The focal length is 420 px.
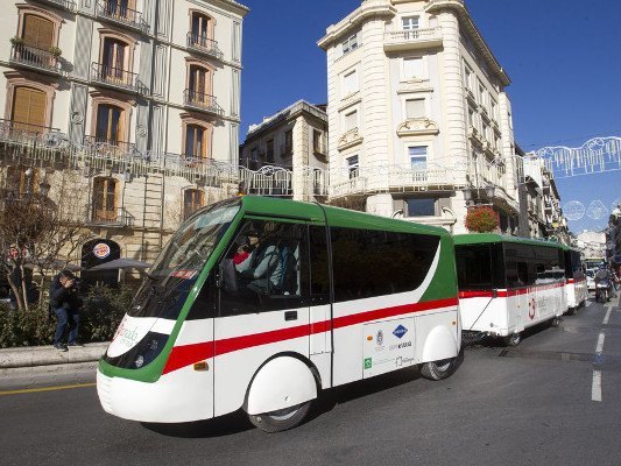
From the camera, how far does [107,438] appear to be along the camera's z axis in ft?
14.6

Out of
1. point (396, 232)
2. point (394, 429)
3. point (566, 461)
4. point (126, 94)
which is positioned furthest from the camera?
point (126, 94)

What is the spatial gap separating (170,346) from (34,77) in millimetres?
21552

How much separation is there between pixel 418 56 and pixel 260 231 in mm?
25880

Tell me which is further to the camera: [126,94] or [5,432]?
[126,94]

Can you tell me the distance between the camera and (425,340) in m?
6.50

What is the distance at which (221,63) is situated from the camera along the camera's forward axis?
2616cm

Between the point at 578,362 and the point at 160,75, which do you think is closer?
the point at 578,362

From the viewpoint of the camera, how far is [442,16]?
1047 inches

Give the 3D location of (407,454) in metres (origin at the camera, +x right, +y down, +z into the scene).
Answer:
(0.92, 2.11, 3.93)

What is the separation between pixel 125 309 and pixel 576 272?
56.3ft

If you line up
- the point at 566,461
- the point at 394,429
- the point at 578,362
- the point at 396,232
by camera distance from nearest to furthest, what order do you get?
the point at 566,461 < the point at 394,429 < the point at 396,232 < the point at 578,362

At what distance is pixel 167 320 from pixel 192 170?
20.7 metres

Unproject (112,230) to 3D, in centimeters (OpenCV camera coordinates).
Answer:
(-992, -14, 2124)

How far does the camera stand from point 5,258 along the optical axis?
10647mm

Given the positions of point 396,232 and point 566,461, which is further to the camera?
point 396,232

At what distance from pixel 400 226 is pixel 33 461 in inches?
203

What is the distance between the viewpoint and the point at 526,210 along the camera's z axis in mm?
40968

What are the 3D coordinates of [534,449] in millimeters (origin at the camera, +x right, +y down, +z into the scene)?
(2178, 2103, 3995)

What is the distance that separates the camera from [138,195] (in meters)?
22.1

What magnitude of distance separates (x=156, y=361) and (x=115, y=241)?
63.1 feet

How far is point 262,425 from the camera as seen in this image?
451 centimetres

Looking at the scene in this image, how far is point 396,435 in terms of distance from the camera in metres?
4.42
